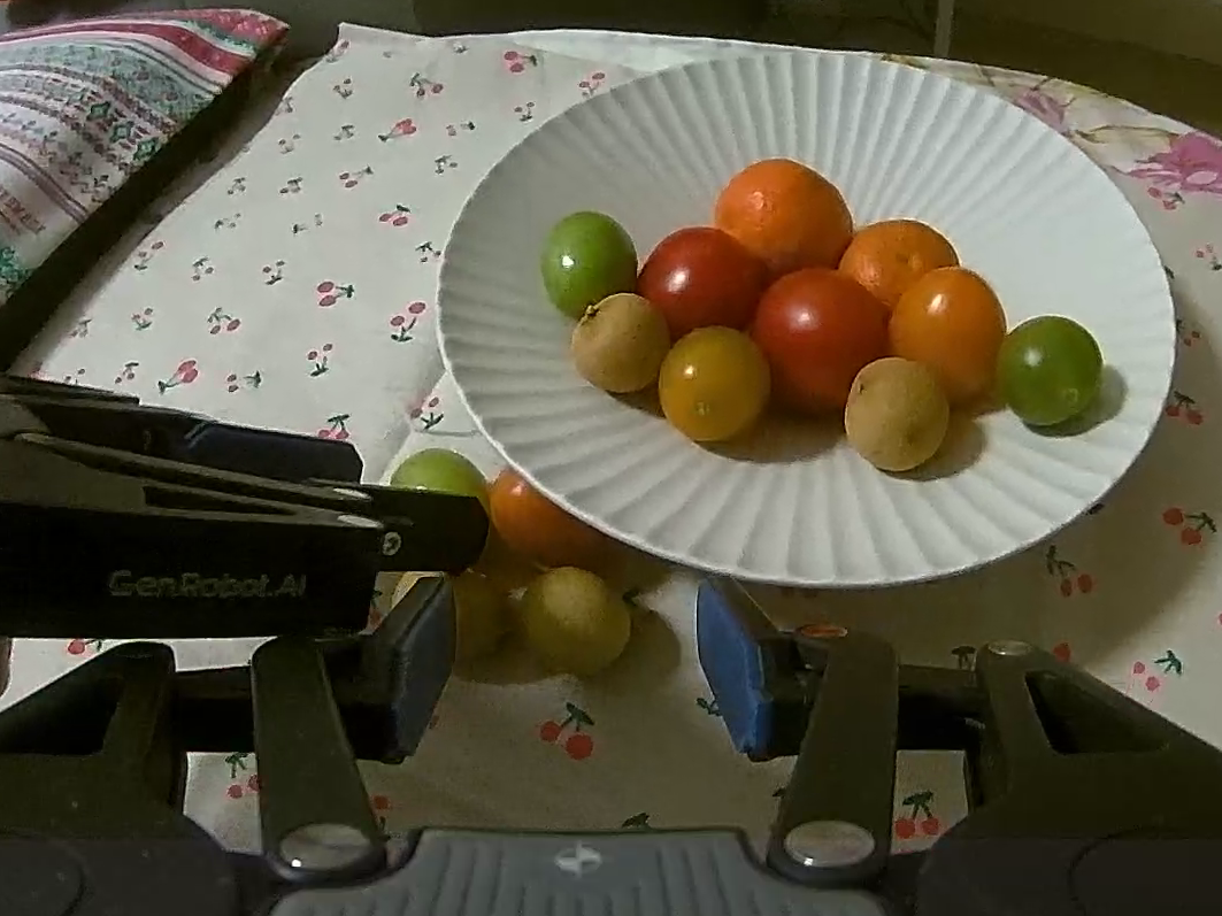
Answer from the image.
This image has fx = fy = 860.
Trimming the picture strip by strip from its top, does the orange fruit at (776, 209) survive longer than the yellow-green round fruit at (578, 624)? Answer: no
Measuring horizontal pixel position from the image's left edge, is the orange fruit at (776, 209) farther from that edge than the yellow-green round fruit at (578, 624)? Answer: yes
Which of the orange fruit at (776, 209) or the yellow-green round fruit at (578, 624) sits with a smaller gap to the image's upper border? Answer: the orange fruit
If I drag the orange fruit at (776, 209) straight toward the yellow-green round fruit at (578, 624), which way does it move in the image, right or left? Answer: left
